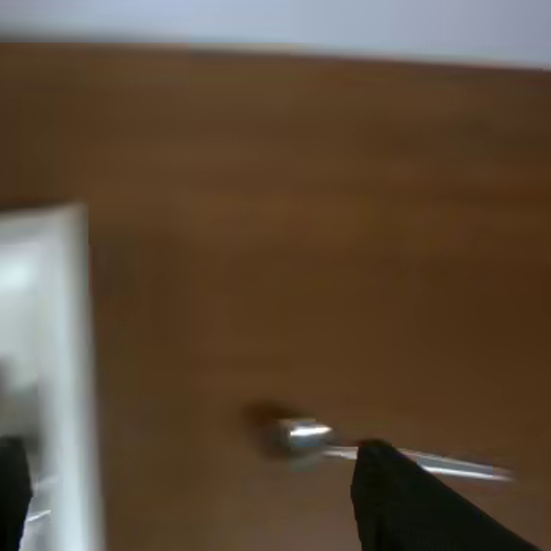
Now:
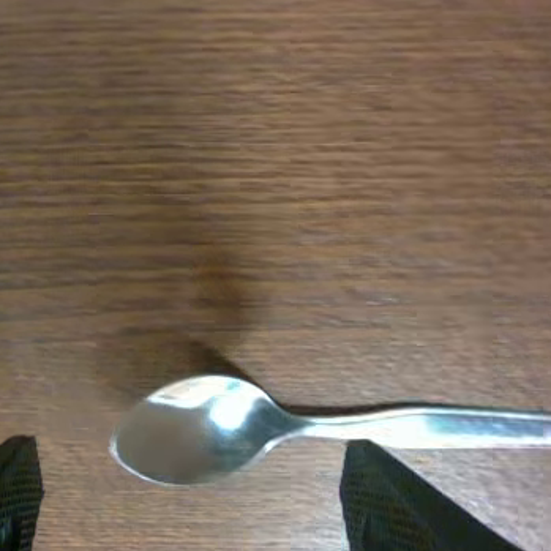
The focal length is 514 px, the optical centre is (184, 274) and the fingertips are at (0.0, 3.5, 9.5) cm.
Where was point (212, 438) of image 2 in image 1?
[290, 444]
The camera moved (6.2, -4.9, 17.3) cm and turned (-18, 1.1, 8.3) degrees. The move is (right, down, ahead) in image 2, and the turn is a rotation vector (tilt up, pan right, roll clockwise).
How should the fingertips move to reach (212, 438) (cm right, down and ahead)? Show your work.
In image 1: (290, 444)
Lens distortion: small
Without the rotation = (290, 444) rotated by (18, -1.1, -8.3) degrees = (286, 262)
Disparity in y = 262 - 438 = -176 px
Pixels from centre = 262 - 274 = -12 px
Depth = (focal length * move down - pixels from centre * move ahead) / disparity = (514 * (-4.9) - (-12) * 17.3) / (-176) = (-2518.6 - (-207.6)) / (-176) = -2311 / (-176) = 13.1 cm
Right of the camera = (x - centre x) * depth / focal length = (212 - 184) * 13.1 / 514 = 0.7 cm
Down from the camera = (y - centre y) * depth / focal length = (438 - 274) * 13.1 / 514 = 4.2 cm
Offset = (right, down, depth) - fingertips = (0.7, 4.2, 13.1) - (0.0, 3.5, 9.5) = (0.7, 0.7, 3.6) cm
Between the fingers? no
